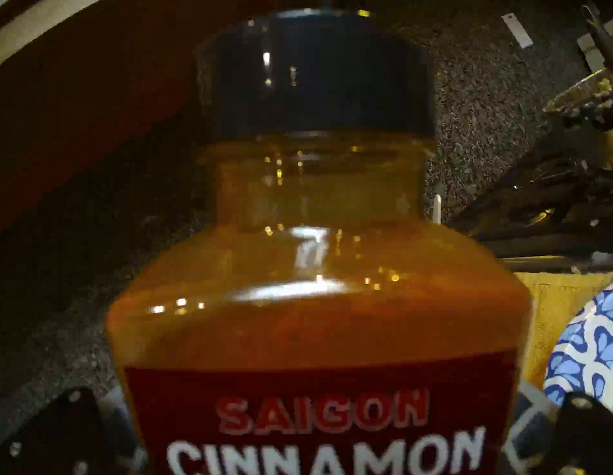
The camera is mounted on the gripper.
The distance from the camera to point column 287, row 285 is 5 centimeters.
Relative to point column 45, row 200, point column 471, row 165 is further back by 21 centimeters.
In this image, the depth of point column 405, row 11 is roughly 67 centimeters.
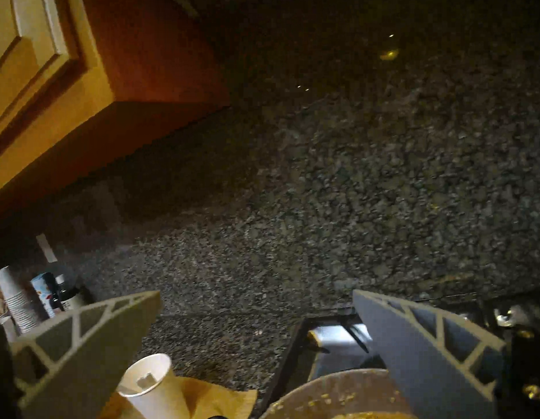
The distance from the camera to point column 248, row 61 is 49 centimeters.
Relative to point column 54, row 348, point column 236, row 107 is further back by 46 centimeters.
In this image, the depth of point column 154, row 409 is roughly 36 centimeters.
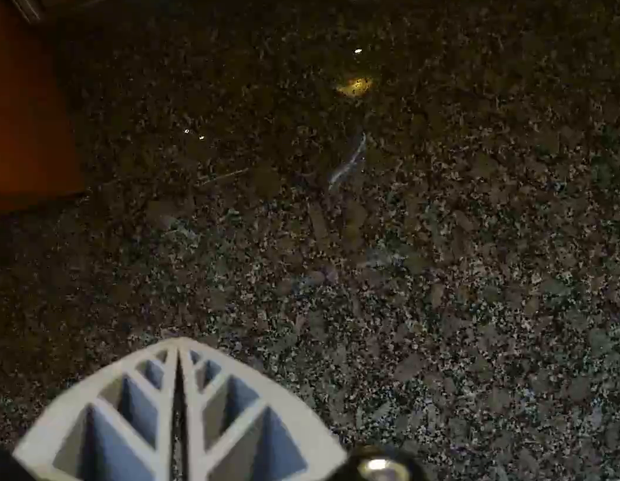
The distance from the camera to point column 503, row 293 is 50 centimeters.
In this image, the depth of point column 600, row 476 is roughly 51 centimeters.
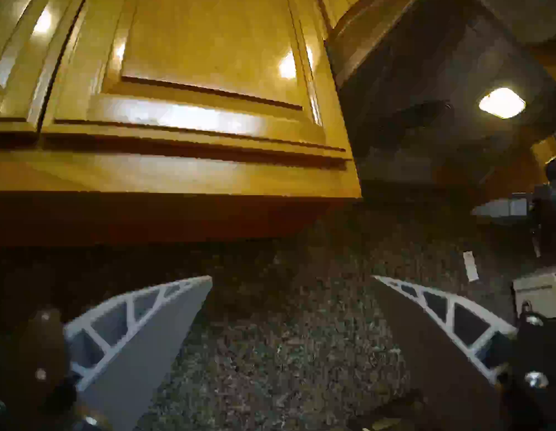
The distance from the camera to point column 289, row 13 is 46 centimeters.
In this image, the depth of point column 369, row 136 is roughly 64 centimeters.
